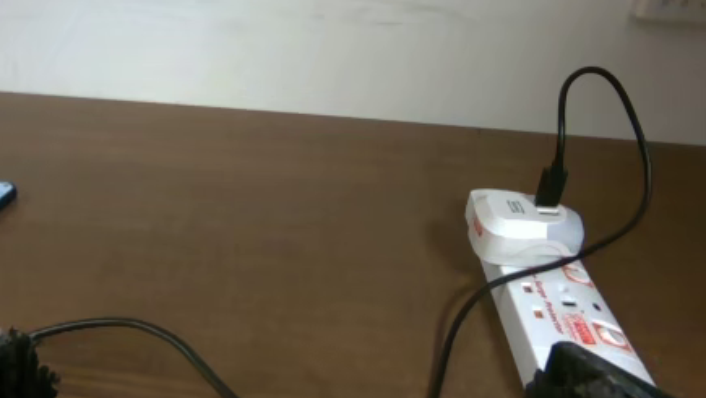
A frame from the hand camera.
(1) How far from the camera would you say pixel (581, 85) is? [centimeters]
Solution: 62 cm
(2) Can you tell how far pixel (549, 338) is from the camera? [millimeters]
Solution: 318 mm
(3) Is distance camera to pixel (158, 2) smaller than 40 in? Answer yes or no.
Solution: yes
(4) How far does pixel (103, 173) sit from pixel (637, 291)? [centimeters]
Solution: 45 cm
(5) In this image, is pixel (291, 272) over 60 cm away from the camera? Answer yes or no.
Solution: no
